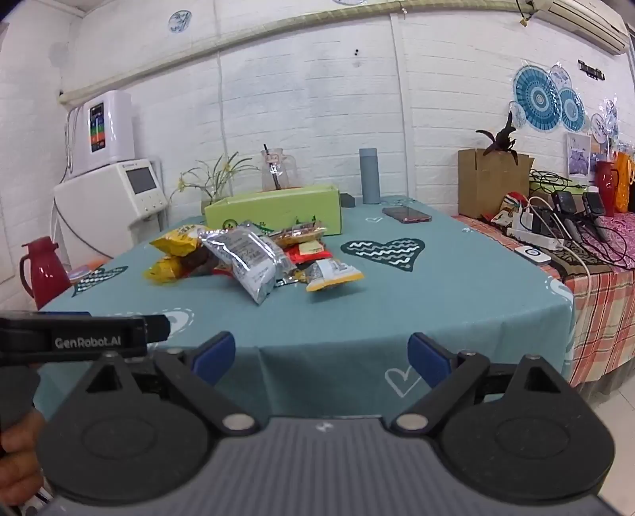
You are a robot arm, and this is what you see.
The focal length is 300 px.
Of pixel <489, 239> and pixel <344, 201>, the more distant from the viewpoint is pixel <344, 201>.
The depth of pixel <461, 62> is 35 inches.
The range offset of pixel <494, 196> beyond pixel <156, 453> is 35 inches.
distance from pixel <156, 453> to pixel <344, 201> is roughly 36 inches
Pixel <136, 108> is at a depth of 37 inches.
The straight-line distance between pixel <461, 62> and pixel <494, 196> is 22 inches.
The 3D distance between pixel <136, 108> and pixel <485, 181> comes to 56 inches.
